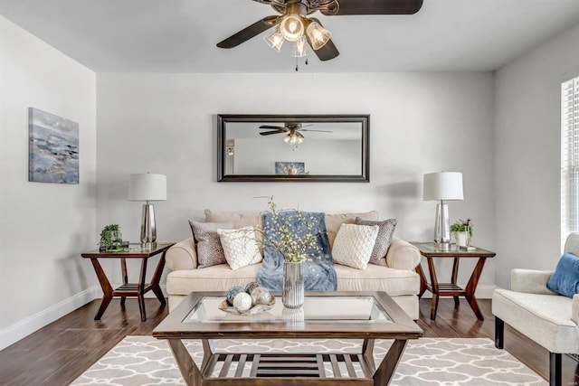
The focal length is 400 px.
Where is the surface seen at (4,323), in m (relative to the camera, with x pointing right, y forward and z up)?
(-2.18, 3.07, -1.00)

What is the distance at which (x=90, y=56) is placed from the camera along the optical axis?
13.2 ft

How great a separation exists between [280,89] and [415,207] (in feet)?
6.63

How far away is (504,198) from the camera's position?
4324 mm

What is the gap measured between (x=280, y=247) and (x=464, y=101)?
10.2 feet

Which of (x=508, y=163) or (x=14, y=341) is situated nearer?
(x=14, y=341)

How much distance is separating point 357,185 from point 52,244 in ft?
10.3

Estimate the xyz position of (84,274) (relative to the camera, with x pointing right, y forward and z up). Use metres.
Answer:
(-2.19, 4.29, -0.87)

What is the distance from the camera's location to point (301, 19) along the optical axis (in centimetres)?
219

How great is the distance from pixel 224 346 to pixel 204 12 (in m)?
2.52

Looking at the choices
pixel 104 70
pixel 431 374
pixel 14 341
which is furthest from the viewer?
pixel 104 70

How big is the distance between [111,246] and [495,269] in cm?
408

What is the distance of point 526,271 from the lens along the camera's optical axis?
2951mm

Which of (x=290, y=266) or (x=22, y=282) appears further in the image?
(x=22, y=282)

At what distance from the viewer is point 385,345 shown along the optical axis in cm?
304

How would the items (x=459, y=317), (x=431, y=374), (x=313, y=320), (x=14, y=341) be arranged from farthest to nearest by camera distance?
(x=459, y=317)
(x=14, y=341)
(x=431, y=374)
(x=313, y=320)

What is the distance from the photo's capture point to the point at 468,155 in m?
4.55

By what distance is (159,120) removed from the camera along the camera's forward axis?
4.56 meters

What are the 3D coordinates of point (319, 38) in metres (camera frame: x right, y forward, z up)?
(0.18, 2.32, 0.89)

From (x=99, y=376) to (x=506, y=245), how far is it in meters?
3.99

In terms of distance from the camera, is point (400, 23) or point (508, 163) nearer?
point (400, 23)

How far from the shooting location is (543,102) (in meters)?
3.67

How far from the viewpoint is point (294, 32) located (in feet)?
7.30
